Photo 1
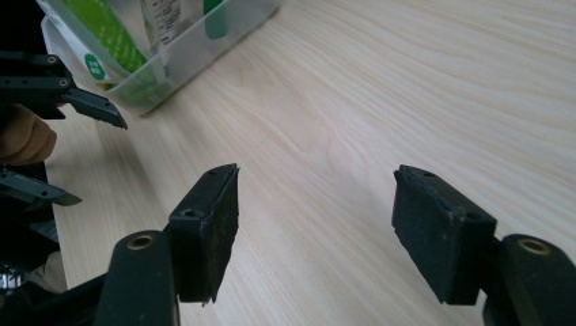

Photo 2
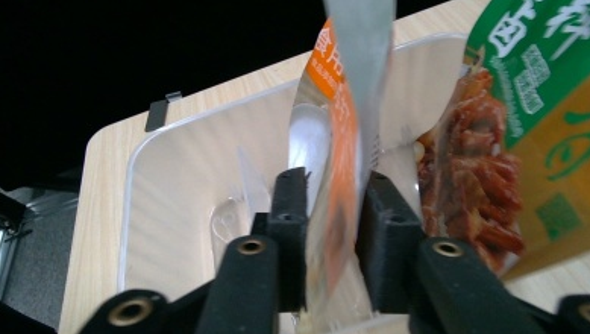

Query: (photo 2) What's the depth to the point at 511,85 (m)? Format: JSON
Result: {"answer_m": 0.155}
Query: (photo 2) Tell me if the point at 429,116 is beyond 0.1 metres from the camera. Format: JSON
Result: {"answer": true}
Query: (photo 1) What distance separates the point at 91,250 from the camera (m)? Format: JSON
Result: {"answer_m": 0.268}
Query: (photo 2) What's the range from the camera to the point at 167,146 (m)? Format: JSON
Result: {"answer_m": 0.223}
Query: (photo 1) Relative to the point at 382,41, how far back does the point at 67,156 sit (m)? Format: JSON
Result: {"answer_m": 0.084}
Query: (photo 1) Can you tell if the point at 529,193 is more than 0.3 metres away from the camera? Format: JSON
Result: {"answer": false}
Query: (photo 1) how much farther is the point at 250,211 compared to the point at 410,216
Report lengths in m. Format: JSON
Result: {"answer_m": 0.141}
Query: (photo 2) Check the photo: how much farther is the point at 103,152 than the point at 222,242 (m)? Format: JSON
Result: {"answer_m": 0.095}
